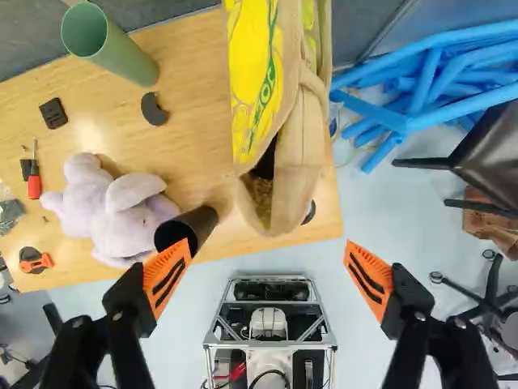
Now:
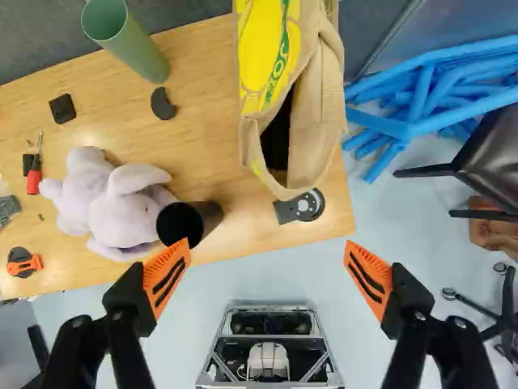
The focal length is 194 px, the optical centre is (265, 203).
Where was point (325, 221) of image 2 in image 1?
[317, 225]
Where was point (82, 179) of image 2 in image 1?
[81, 191]
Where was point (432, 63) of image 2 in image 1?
[439, 47]
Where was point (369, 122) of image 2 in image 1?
[369, 112]
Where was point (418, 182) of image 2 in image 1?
[415, 171]
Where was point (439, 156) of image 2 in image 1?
[440, 144]
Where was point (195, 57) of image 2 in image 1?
[184, 57]
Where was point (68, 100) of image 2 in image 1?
[58, 104]
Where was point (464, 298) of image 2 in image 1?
[450, 282]
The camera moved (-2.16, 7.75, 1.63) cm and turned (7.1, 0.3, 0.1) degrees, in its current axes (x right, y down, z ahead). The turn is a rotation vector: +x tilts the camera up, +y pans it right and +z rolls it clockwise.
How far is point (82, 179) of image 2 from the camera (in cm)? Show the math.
Match in image 1: (81, 191)
Lens distortion: small
Without the rotation = (81, 191) rotated by (-7.1, -0.3, -0.1) degrees = (79, 215)
Shift in y = 215 - 179 = 36 px
Pixels from centre = 215 - 203 = 12 px
Depth = (focal length * move down - pixels from centre * move ahead) / shift = (194 * 7.75 - 12 * 1.63) / 36 = (1503.5 - 19.56) / 36 = 1483.94 / 36 = 41.2 cm
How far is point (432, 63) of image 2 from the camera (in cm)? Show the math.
Match in image 1: (439, 47)
Lens distortion: too large to triangulate
Depth ~ 91.1 cm
